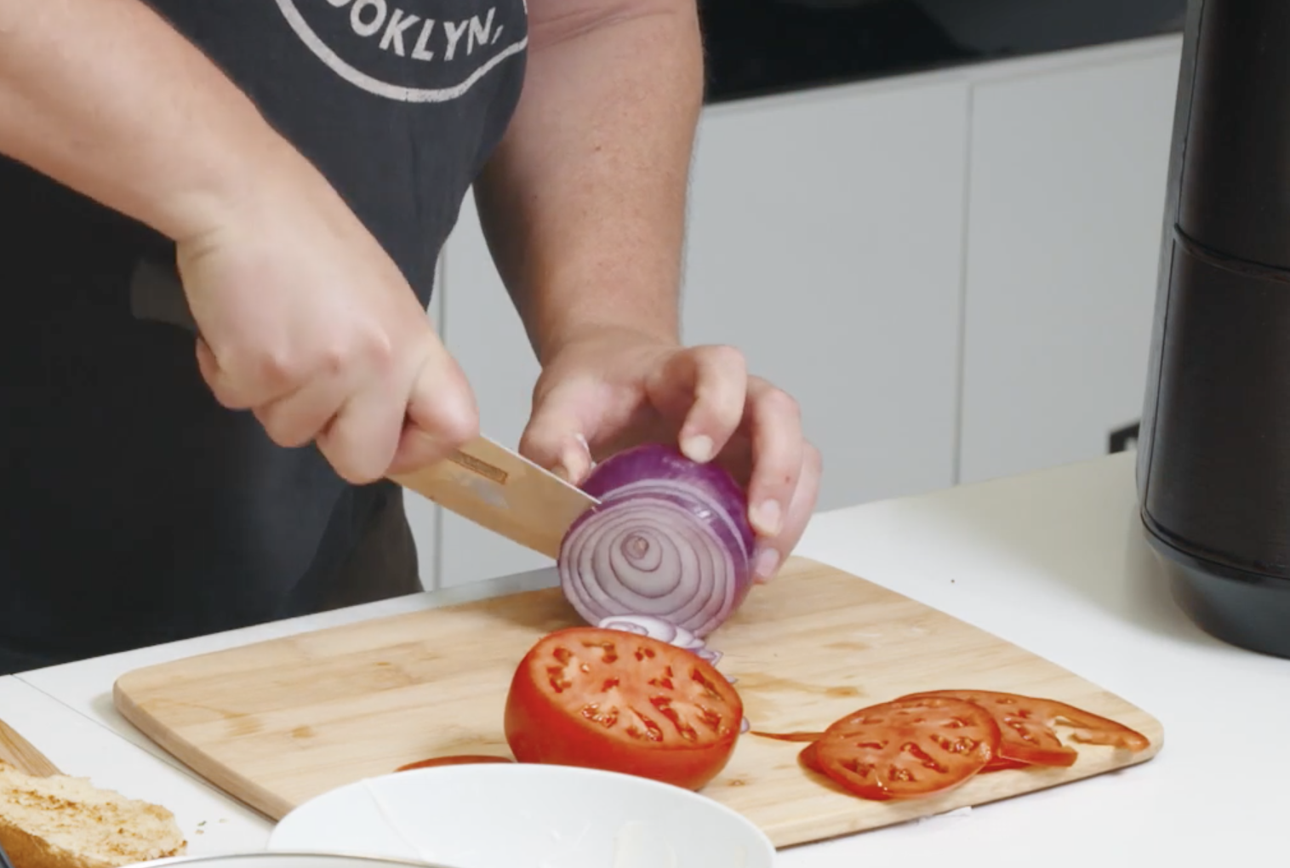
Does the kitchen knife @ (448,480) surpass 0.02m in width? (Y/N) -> Y
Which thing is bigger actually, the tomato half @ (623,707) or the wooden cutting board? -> the wooden cutting board
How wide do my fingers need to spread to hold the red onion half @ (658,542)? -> roughly 0.09m
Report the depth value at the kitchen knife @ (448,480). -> roughly 1.35m
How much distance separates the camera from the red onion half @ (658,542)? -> roughly 1.35m
